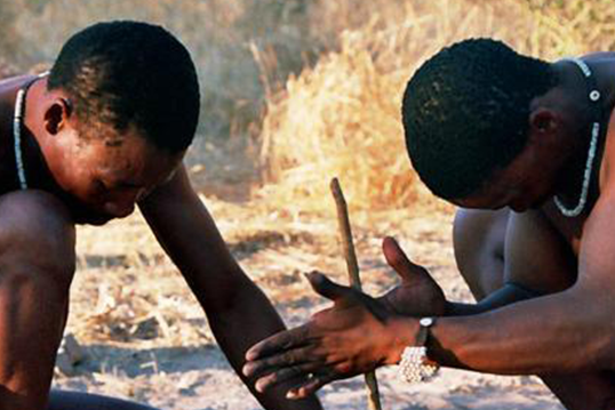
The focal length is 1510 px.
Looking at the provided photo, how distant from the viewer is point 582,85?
269cm

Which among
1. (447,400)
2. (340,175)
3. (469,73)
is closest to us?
(469,73)

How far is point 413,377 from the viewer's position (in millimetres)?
2533

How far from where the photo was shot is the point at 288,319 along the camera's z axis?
5248 millimetres

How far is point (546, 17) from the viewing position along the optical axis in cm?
764

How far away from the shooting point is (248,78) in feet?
31.3

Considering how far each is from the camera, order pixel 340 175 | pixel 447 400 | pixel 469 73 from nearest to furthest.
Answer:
1. pixel 469 73
2. pixel 447 400
3. pixel 340 175

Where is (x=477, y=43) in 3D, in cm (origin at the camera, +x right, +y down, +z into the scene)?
(30, -28, 266)

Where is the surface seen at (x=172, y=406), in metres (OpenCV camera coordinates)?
(-0.39, 0.58, 4.37)

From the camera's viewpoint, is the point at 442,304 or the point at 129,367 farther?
the point at 129,367

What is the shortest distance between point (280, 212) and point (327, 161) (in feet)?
1.05

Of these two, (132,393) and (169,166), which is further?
(132,393)

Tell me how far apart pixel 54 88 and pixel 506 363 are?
95 cm

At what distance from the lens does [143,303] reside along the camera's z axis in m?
5.32

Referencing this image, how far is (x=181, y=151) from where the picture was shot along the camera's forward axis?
274 cm

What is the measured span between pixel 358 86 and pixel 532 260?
3935 millimetres

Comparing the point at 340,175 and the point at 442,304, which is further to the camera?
the point at 340,175

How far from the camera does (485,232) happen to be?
3.39 meters

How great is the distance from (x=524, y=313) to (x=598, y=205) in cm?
24

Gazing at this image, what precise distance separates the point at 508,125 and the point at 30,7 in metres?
8.31

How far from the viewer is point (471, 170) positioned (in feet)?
8.60

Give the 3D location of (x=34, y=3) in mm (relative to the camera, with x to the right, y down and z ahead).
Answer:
(-1895, -1398, 10590)

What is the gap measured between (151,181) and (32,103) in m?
0.30
